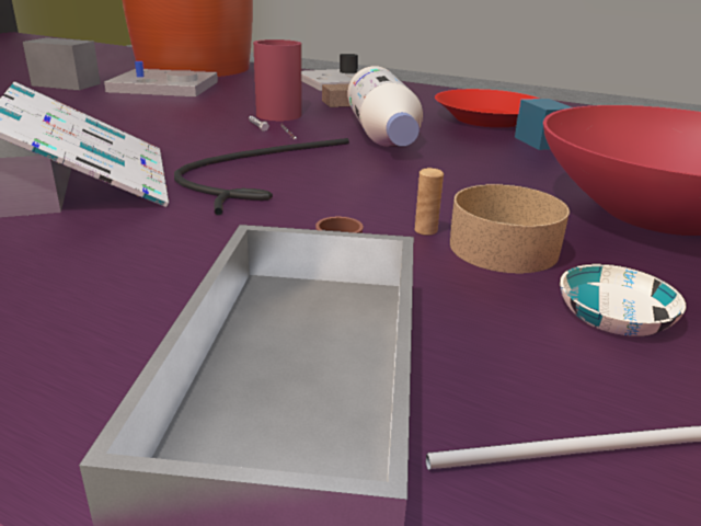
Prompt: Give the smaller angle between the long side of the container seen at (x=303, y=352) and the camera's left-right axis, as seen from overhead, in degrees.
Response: 84°.

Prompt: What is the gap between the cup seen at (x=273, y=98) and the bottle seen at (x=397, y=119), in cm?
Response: 6 cm.

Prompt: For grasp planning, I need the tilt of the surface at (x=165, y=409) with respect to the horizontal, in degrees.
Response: 90°.

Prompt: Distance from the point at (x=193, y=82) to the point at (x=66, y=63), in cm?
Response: 17 cm.

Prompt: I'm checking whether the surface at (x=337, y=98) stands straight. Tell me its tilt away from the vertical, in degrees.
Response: 0°.

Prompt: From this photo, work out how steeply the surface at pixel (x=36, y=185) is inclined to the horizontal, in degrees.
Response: 90°.

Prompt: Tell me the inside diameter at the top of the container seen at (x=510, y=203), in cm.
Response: 7 cm.

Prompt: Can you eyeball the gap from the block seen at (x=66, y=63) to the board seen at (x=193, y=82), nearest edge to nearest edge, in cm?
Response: 3 cm.

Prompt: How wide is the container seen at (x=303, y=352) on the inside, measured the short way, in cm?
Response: 9 cm.

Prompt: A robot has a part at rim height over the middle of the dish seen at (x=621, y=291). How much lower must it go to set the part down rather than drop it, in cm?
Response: 1 cm.

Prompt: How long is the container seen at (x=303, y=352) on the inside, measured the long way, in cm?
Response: 18 cm.

